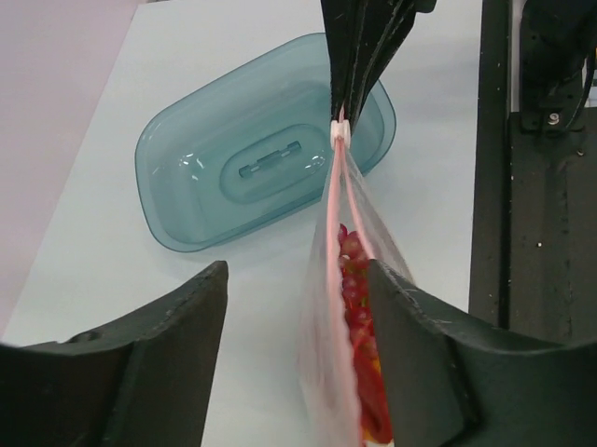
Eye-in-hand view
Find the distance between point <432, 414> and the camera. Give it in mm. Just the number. 80
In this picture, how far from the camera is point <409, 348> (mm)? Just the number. 97
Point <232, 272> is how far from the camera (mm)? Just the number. 524
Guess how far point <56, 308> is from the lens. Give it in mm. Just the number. 586
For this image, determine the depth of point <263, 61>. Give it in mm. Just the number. 542
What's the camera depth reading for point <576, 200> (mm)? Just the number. 430
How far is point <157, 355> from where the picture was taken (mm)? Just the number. 78
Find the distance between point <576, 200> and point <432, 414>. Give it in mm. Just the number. 466
